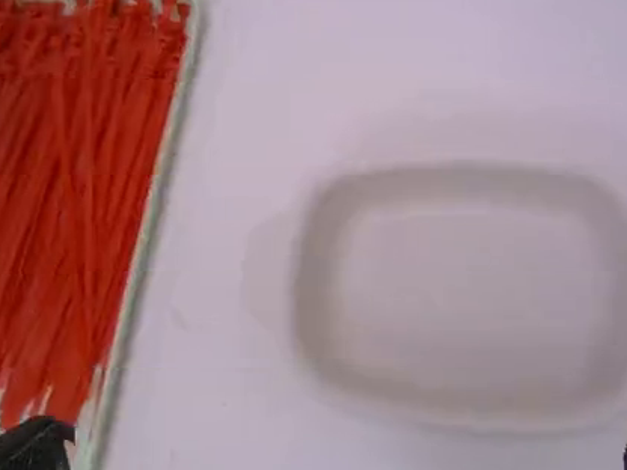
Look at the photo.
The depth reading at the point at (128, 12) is 45.1 cm.
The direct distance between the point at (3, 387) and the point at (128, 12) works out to 28.1 cm.
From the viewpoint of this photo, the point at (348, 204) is 36.3 cm away.
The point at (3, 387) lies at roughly 39.8 cm from the camera.
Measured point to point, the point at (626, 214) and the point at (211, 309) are 24.9 cm apart.
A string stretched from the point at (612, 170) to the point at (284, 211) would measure 20.3 cm.
